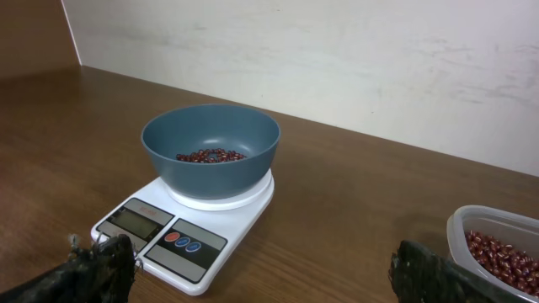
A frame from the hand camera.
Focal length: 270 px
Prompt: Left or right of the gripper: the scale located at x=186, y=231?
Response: Left.

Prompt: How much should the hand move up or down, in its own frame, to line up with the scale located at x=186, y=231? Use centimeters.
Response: It's 13.4 centimeters down in the gripper's frame.

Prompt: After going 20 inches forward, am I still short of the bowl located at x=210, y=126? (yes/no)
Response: No

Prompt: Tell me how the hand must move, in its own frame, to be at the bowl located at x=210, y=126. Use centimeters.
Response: Move 8.7 centimeters to the left, 6.7 centimeters down and 31.9 centimeters forward.

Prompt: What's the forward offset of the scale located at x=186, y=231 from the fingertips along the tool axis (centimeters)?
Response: About 16.3 centimeters.

